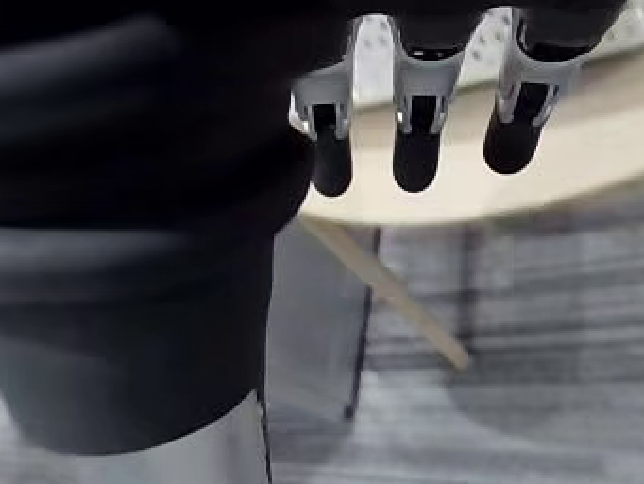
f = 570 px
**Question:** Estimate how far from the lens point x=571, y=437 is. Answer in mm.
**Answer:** 584 mm

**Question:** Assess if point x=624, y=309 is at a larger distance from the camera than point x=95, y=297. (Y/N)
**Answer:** Y

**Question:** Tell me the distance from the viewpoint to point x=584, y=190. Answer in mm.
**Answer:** 249 mm

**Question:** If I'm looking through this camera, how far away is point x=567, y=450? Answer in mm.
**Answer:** 581 mm

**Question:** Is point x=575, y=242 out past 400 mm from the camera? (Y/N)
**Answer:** Y

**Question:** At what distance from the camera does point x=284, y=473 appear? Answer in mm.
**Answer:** 753 mm

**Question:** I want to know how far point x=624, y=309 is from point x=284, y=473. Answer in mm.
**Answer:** 472 mm

